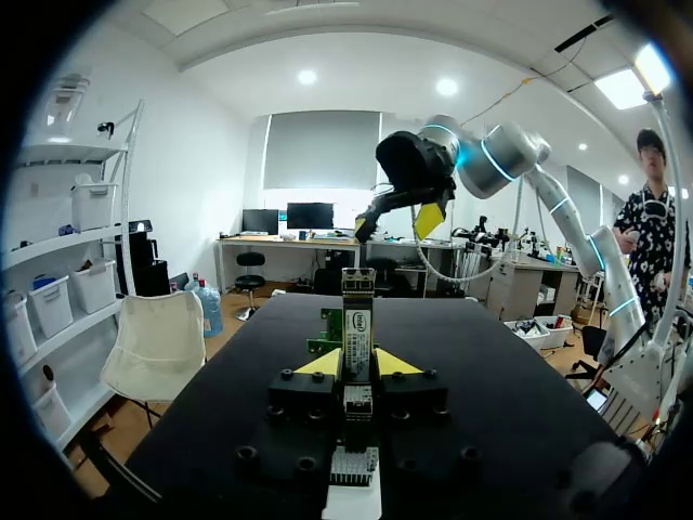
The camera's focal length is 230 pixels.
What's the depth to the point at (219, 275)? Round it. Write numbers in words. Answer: two hundred fifty-eight centimetres
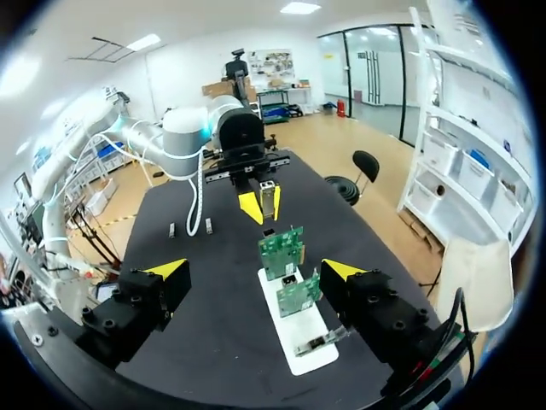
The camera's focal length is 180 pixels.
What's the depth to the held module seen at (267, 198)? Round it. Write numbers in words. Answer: twenty centimetres
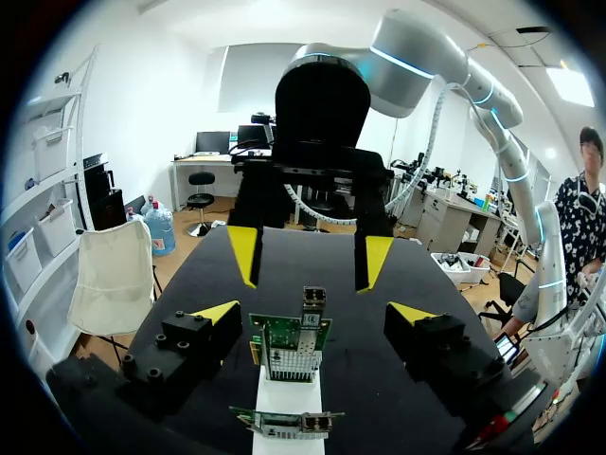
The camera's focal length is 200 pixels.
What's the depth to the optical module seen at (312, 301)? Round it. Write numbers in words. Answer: thirteen centimetres
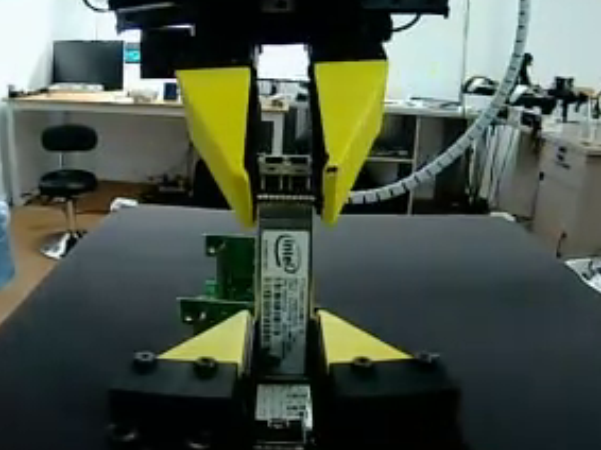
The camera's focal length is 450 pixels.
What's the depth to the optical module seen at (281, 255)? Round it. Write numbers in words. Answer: eleven centimetres
